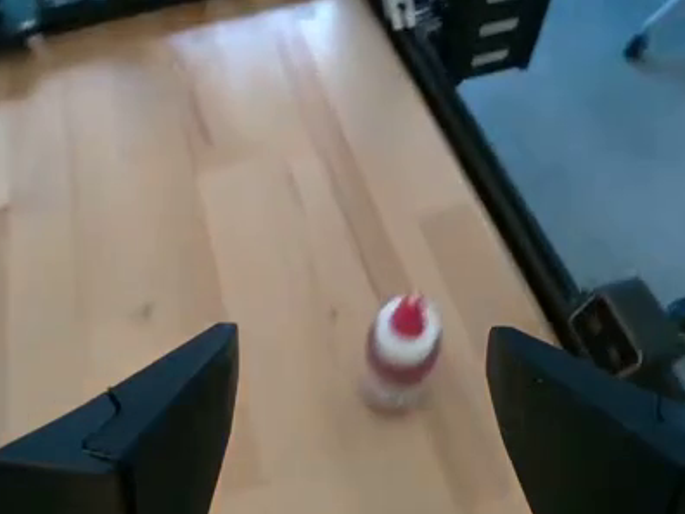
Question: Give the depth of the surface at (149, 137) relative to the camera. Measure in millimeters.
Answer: ~436 mm

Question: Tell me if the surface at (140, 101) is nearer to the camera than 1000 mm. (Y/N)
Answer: Y

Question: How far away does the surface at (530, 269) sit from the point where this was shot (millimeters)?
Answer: ~376 mm

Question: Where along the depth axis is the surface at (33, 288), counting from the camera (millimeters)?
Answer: ~368 mm

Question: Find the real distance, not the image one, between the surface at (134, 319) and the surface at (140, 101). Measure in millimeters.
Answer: ~201 mm

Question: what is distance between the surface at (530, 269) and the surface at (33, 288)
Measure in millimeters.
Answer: ~334 mm

